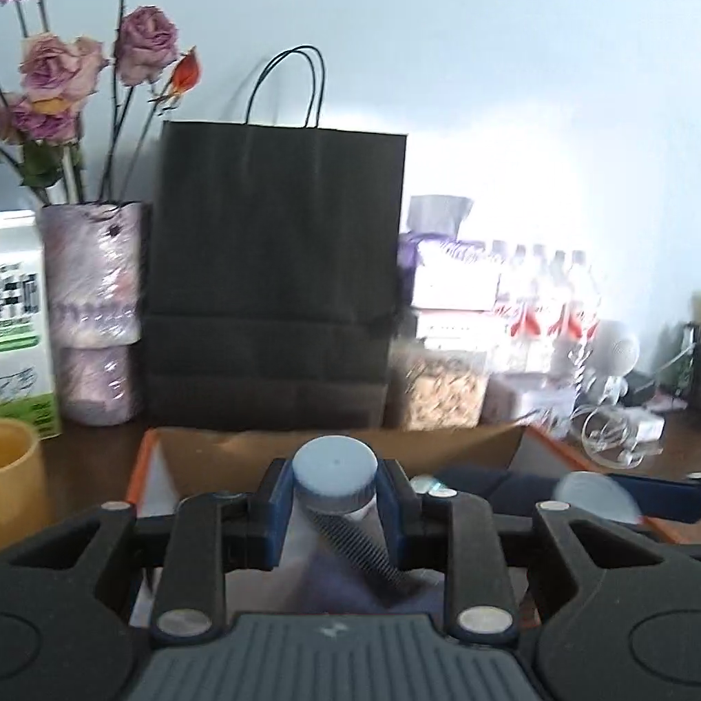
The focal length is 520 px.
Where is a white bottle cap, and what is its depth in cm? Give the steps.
Location: (333, 469)
Opposite edges: (334, 435), (334, 514)
Apparent span = 514 - 435 = 79 px
Physical span ≈ 2.1 cm
Depth = focal length · physical span / apparent span = 520 · 2.1 / 79 = 13.8 cm
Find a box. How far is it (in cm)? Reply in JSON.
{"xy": [8, 257], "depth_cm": 41.3}
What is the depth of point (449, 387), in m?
0.561
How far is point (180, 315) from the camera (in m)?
0.511
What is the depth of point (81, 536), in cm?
8.1
